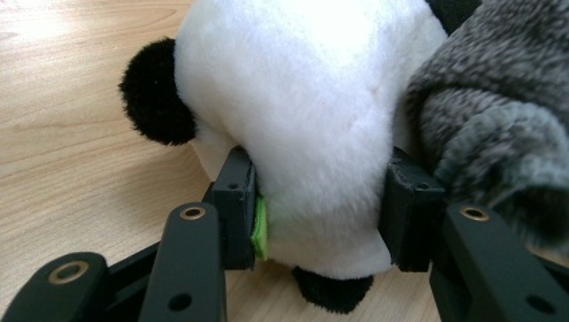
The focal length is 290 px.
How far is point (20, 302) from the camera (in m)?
0.049
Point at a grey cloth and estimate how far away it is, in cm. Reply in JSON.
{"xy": [486, 99], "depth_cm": 8.4}
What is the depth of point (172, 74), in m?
0.099
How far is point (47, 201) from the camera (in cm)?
11.9
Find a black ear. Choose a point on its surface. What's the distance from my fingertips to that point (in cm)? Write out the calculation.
Where the fingertips would meet: at (311, 177), depth ~ 11.2 cm
Black ear: at (159, 113), depth ~ 9.8 cm
Ahead = object depth - fingertip depth = 9.8 - 11.2 = -1.4 cm
Right of the fingertips ~ -5.3 cm
Down from the fingertips ~ -2.3 cm
Total distance = sqrt(ahead**2 + right**2 + down**2) = sqrt((-1.4)**2 + (-5.3)**2 + (-2.3)**2) = 5.9 cm
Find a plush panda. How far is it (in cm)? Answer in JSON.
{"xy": [277, 78], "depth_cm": 8.4}
